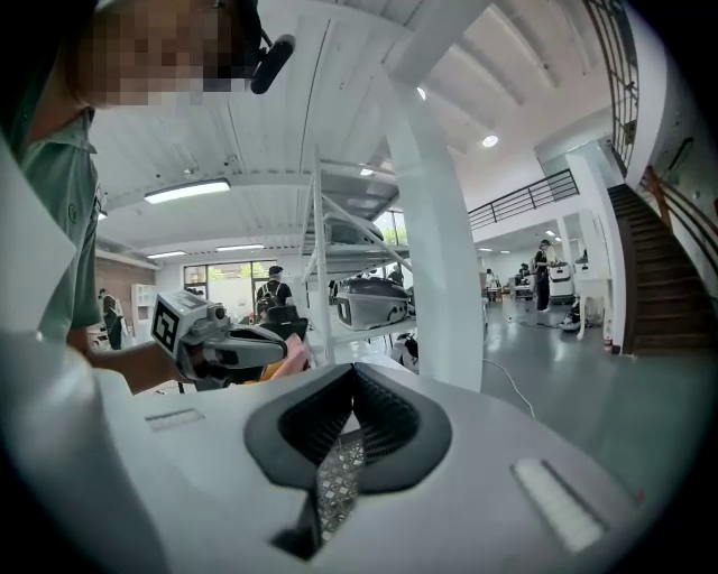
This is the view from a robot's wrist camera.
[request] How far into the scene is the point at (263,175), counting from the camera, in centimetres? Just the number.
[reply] 203.0
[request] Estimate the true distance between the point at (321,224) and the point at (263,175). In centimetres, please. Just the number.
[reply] 214.7
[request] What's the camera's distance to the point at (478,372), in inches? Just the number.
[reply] 26.4
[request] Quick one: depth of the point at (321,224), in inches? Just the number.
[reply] 30.4
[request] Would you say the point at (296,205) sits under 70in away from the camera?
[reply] no
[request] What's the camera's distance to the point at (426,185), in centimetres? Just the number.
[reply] 66.9
